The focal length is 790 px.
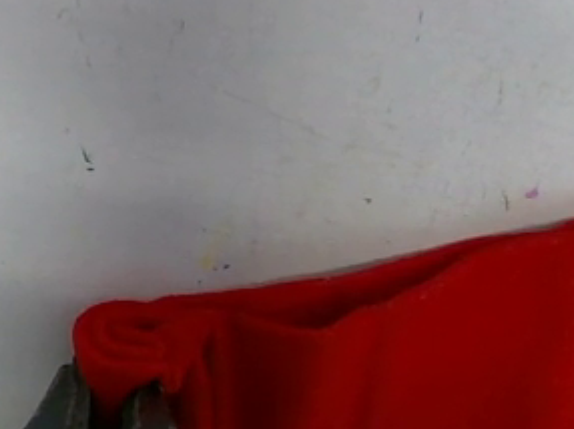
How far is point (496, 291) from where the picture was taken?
0.182 m

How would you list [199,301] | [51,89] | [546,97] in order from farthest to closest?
[546,97] > [199,301] > [51,89]

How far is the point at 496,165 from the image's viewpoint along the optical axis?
6.91 inches

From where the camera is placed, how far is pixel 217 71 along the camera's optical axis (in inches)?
5.56

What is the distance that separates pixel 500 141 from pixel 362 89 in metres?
0.036

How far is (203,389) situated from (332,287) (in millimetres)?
34

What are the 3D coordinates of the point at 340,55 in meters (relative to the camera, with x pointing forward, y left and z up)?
(0.151, -0.009, 0.029)

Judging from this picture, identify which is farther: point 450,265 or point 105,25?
point 450,265

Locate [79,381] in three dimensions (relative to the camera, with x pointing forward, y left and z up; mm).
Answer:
(129, 35, -29)

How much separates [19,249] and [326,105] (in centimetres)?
6.3

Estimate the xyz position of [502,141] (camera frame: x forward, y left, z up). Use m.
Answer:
(0.174, -0.043, 0.015)

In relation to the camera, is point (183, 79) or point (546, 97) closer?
point (183, 79)

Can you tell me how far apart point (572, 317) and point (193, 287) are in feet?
0.301

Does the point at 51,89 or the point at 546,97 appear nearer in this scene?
the point at 51,89

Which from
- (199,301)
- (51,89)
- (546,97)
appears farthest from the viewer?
(546,97)

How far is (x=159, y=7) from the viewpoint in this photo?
13.3 centimetres

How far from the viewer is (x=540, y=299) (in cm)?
18.8

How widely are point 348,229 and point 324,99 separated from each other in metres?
0.028

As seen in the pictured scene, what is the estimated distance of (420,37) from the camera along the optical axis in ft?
0.514

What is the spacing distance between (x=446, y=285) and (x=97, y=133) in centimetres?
8.2

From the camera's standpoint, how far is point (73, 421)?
0.106 metres

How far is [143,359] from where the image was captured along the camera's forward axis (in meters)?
0.137

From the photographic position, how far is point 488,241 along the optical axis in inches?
7.13
